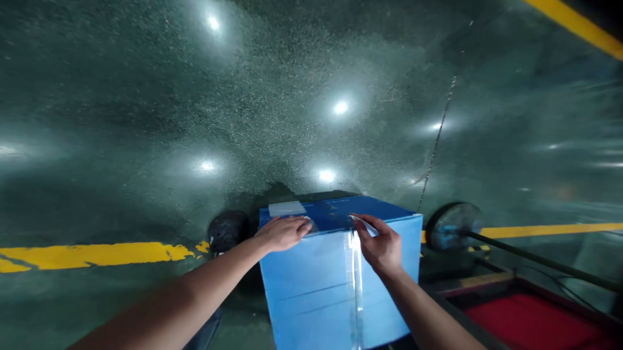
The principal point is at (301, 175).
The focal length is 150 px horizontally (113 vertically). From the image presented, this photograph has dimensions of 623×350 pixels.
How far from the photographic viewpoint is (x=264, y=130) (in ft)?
1.780

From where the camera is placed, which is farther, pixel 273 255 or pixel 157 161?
pixel 157 161

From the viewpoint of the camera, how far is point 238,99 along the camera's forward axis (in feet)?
1.648

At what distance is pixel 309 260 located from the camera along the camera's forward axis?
37.5cm

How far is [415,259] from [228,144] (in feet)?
2.528

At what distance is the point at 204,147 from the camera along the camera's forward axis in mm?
508

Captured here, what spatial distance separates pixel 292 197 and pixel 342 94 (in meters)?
0.561

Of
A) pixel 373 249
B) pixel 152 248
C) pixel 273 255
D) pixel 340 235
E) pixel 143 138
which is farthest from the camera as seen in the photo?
pixel 152 248

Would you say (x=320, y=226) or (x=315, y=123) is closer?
(x=320, y=226)

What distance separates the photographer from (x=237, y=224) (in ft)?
1.774

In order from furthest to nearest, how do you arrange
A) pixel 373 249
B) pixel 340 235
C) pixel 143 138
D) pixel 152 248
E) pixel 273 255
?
pixel 152 248 → pixel 143 138 → pixel 340 235 → pixel 273 255 → pixel 373 249

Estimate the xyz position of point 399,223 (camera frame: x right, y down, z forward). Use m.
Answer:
(0.269, 0.176, 0.426)

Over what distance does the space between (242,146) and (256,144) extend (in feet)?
0.166

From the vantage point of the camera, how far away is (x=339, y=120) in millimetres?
606

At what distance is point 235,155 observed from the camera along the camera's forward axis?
53.5 cm

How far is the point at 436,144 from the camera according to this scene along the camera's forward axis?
0.772m

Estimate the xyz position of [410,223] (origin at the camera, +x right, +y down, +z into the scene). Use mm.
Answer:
(306, 179, 439)

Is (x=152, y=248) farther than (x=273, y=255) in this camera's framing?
Yes

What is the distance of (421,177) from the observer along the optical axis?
787mm

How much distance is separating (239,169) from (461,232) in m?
1.292

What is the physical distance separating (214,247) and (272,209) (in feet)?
0.853

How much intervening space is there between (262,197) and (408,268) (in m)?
0.554

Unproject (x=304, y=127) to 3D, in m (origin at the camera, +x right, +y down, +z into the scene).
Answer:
(0.007, -0.240, 0.574)
